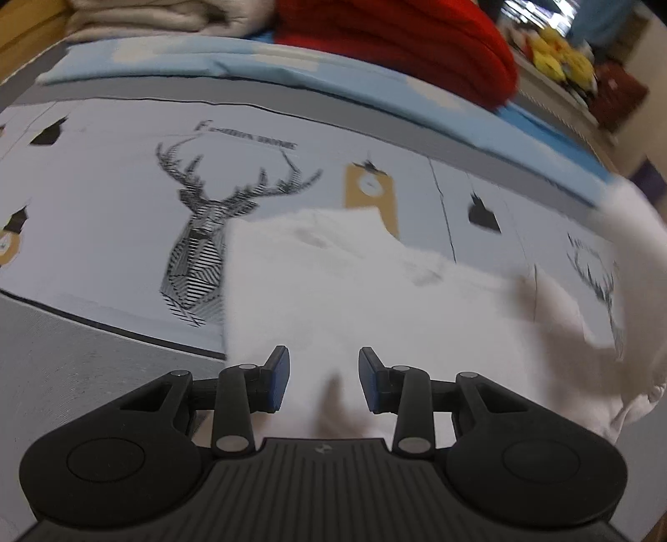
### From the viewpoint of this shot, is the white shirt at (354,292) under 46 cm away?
yes

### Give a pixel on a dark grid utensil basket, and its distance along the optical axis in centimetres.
dark grid utensil basket not visible

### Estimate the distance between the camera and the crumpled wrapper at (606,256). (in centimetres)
no crumpled wrapper in this image

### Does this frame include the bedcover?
yes

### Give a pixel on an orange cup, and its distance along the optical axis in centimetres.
orange cup not visible

